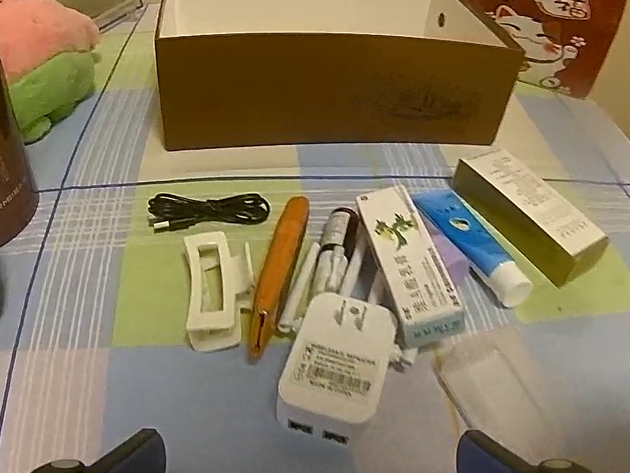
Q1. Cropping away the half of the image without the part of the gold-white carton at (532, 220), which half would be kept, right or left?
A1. Right.

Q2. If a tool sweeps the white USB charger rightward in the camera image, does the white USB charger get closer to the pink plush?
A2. No.

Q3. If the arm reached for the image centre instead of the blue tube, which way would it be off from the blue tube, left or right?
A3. Left.

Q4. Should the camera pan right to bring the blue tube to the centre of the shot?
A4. Yes.

